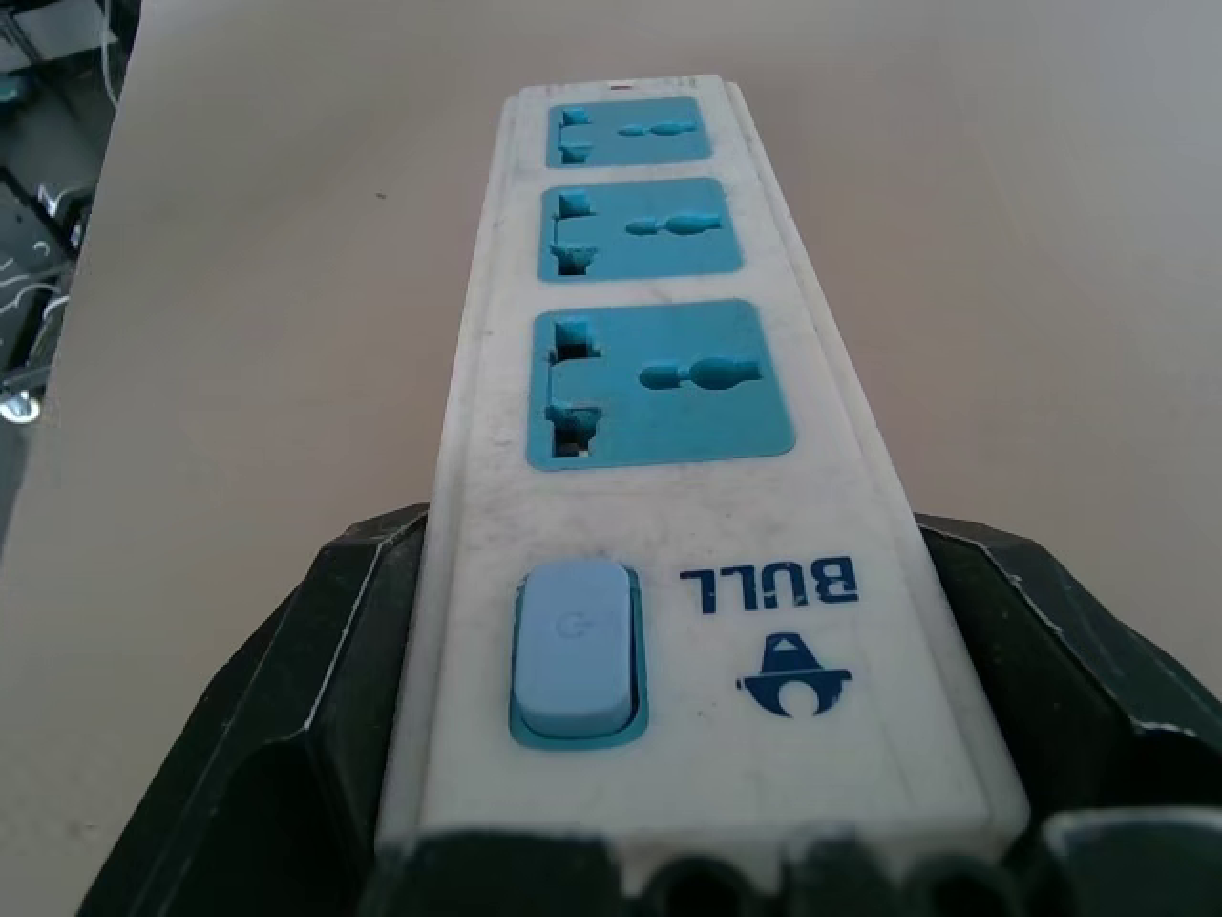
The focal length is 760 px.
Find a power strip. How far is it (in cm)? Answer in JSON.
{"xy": [684, 648], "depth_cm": 7.2}
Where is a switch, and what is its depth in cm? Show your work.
Pixel: (575, 692)
Edges: (573, 560), (573, 738)
Apparent size = 738 - 560 = 178 px
Physical size: about 1.7 cm
Depth = focal length * physical size / apparent size = 760 * 1.7 / 178 = 7.3 cm
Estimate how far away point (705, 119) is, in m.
0.15
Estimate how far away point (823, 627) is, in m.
0.07
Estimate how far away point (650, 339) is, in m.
0.11
